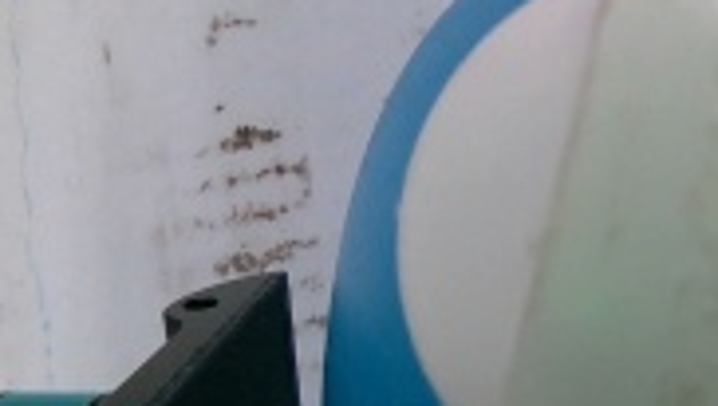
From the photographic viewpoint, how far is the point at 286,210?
0.248 m

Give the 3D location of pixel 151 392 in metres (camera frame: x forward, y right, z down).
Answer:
(0.081, -0.018, 0.017)

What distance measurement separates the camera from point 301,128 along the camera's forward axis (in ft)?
0.827

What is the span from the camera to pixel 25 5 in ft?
0.903

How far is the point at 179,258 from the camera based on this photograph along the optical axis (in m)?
0.250

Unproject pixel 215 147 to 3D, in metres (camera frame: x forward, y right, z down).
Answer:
(0.255, -0.038, -0.015)

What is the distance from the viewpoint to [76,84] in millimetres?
267

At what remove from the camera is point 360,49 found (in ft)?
0.834

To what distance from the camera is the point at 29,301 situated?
0.838 ft

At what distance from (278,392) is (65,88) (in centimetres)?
18.1

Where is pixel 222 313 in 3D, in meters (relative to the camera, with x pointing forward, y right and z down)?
(0.098, -0.014, 0.012)

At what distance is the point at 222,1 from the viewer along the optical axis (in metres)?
0.265

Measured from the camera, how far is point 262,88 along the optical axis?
0.257m
